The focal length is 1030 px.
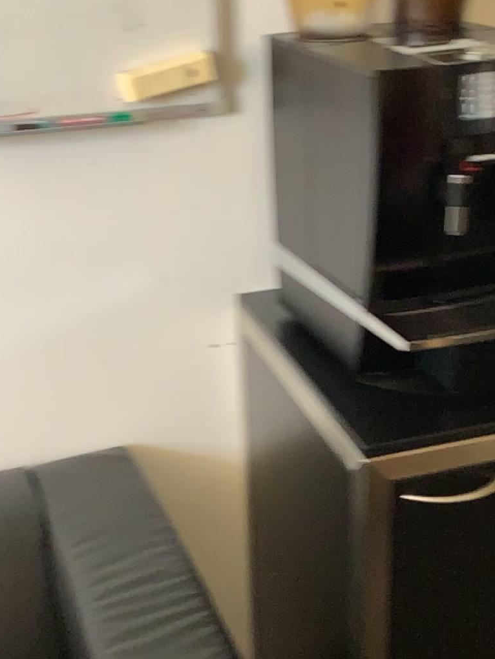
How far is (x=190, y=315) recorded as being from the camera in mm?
1819

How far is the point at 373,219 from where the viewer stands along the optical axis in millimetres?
1339

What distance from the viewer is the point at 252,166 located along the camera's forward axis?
175 centimetres

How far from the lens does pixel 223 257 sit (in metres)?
1.79

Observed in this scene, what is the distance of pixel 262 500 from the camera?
78.4 inches

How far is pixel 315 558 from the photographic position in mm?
2079

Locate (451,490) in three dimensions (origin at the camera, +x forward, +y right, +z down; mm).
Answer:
(1401, 280, 221)

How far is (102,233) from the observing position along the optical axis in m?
1.71

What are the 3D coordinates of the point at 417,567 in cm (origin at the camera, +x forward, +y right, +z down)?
(143, 24, 33)

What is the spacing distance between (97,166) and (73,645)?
745 mm

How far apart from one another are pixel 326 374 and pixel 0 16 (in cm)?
71

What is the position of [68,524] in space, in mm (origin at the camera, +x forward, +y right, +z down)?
(1603, -279, 305)

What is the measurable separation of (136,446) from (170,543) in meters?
0.26

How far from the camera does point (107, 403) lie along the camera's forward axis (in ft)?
6.03

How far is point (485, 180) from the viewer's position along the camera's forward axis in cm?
137
